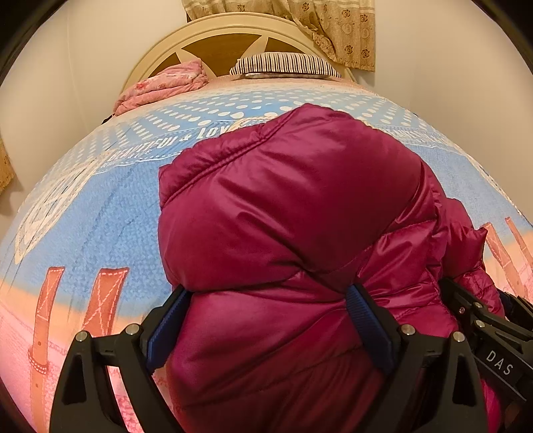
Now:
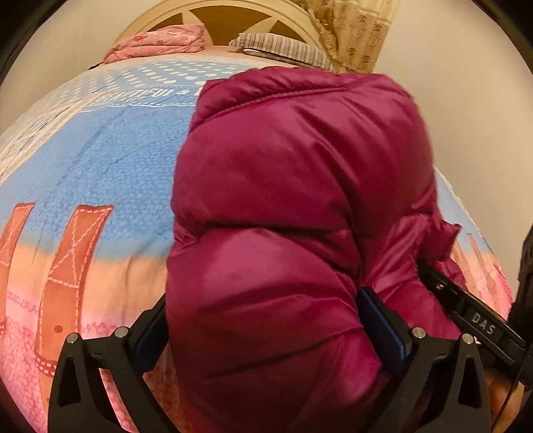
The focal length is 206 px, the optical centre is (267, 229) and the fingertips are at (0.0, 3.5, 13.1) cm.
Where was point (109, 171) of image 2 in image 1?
[123, 234]
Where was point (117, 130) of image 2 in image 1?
[127, 191]
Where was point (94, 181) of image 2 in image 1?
[112, 245]
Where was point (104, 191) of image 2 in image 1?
[121, 254]
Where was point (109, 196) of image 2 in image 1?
[125, 258]
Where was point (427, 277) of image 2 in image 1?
[450, 299]
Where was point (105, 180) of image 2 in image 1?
[120, 243]
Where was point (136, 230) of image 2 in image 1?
[148, 290]
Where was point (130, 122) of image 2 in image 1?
[138, 181]
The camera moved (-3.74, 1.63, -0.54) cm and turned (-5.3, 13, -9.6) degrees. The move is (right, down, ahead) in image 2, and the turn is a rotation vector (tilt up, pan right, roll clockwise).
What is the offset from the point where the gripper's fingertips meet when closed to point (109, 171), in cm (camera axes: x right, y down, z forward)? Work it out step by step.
Match in image 1: (123, 234)
Lens distortion: too large to triangulate
Depth by eye: about 14.2 cm
Right of the camera: about -14.6 cm
Down from the camera: about -5.3 cm
From the fingertips = (right, down, depth) - fingertips = (-14.6, -5.3, 14.2) - (0.0, 3.5, 13.1) = (-14.6, -8.8, 1.1) cm
Would the fingertips close on that exact spot? no
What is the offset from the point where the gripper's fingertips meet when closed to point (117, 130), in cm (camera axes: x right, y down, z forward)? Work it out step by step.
Match in image 1: (127, 191)
Lens distortion: too large to triangulate
Depth by eye: about 18.2 cm
Right of the camera: about -18.7 cm
Down from the camera: about -12.3 cm
From the fingertips = (right, down, depth) - fingertips = (-18.7, -12.3, 18.2) - (0.0, 3.5, 13.1) = (-18.7, -15.8, 5.1) cm
Would the fingertips close on that exact spot? no
